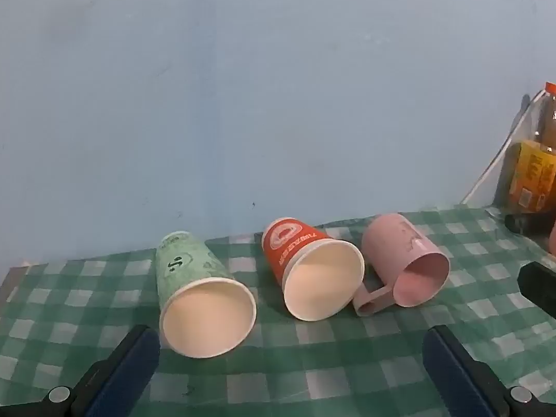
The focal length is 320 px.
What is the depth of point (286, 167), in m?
0.42
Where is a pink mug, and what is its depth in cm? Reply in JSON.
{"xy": [419, 276], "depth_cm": 35.4}
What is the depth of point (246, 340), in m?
0.30
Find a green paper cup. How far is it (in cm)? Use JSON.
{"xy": [209, 311], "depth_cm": 30.8}
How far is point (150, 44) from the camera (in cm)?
29.4
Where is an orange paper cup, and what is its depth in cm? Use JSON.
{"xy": [318, 271], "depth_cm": 35.2}
